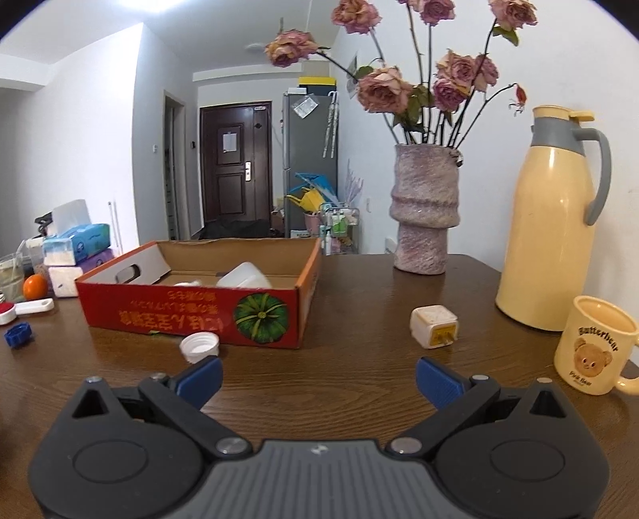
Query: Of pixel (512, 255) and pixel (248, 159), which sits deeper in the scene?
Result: pixel (248, 159)
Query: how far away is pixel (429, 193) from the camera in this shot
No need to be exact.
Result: 47 centimetres
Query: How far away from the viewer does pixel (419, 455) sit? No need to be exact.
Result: 5 centimetres
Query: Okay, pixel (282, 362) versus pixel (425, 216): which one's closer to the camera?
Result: pixel (282, 362)
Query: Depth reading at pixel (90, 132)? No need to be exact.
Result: 196 centimetres
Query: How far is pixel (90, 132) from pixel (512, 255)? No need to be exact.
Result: 336 centimetres
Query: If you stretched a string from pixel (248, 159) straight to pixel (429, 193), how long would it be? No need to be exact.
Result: 453 centimetres
